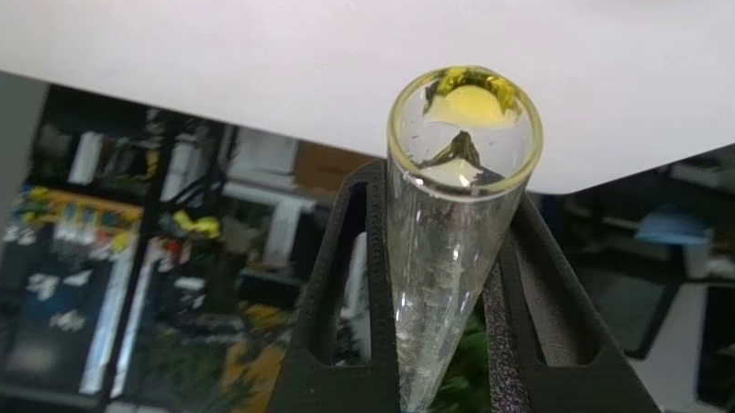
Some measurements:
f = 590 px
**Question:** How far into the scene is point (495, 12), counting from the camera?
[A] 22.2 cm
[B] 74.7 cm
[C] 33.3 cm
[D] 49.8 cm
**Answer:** A

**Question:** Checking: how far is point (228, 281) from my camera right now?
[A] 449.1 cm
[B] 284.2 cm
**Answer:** B

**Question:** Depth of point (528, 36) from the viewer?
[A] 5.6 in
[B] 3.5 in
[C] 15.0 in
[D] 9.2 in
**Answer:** D

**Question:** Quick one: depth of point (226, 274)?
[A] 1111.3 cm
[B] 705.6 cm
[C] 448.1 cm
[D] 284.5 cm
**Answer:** D

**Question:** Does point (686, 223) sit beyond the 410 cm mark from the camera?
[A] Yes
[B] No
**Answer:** B

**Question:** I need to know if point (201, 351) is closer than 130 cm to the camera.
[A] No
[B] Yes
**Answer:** A

